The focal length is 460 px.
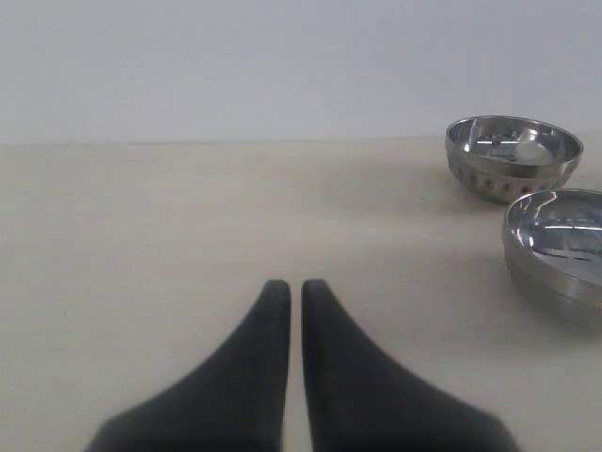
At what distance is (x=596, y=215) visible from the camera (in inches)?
16.15

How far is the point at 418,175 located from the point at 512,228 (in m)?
0.215

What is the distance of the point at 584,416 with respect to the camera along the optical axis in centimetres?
29.9

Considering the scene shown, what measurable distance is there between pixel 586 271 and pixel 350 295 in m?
0.215

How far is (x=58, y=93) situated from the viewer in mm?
659

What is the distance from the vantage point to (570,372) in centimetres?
32.9

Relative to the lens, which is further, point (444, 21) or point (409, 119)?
point (409, 119)

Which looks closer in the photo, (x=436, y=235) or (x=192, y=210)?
(x=436, y=235)

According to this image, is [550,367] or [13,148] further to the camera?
[13,148]

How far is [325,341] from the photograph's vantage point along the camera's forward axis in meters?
0.083

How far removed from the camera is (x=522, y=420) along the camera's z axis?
298mm

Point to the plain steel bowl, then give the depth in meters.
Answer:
(559, 249), 0.421 meters

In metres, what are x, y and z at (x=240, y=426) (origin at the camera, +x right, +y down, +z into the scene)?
(-0.007, 0.025, 0.054)

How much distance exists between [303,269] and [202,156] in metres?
0.283

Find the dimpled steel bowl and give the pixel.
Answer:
(514, 156)

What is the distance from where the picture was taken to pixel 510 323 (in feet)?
1.211

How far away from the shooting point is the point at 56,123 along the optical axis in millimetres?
685

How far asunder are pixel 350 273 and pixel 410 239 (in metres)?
0.083

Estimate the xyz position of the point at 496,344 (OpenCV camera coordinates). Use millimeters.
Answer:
(148, 105, 352)
